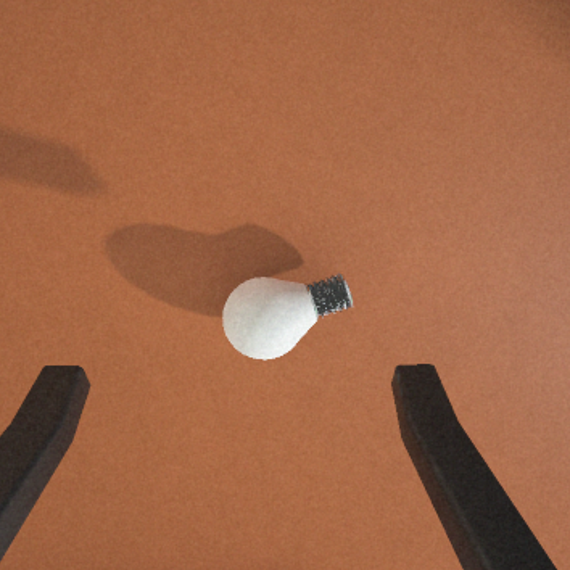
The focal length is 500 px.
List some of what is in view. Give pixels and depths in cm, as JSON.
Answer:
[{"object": "bulb", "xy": [279, 313], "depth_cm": 14.0}]

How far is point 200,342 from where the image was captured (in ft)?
0.540

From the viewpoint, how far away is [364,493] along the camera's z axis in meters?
0.207

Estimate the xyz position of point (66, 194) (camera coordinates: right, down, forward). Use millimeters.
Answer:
(-61, -25, 138)

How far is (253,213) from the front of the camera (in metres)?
0.150

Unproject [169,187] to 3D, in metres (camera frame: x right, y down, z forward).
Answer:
(-0.033, -0.028, 0.143)

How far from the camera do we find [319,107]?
0.461 feet

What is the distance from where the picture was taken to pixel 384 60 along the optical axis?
13.8cm

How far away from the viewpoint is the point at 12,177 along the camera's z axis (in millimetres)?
134

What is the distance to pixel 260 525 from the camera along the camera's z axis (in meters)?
0.204

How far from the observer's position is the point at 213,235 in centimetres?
15.1
